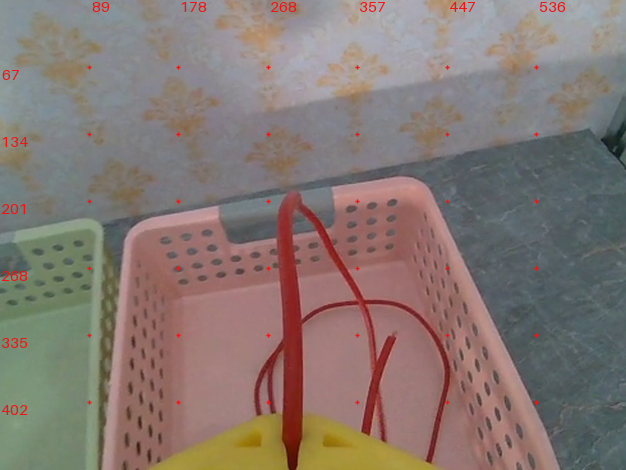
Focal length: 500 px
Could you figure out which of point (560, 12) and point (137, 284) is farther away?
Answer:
point (560, 12)
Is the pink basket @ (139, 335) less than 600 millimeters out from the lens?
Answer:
yep
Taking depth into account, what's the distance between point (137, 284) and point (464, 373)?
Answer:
218 millimeters
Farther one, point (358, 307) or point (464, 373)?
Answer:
point (358, 307)
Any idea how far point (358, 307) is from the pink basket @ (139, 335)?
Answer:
160 millimeters
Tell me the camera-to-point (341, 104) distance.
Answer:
429 millimeters
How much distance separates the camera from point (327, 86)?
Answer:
414 millimeters
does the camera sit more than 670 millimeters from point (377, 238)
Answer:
nope
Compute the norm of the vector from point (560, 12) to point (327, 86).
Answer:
194 millimeters
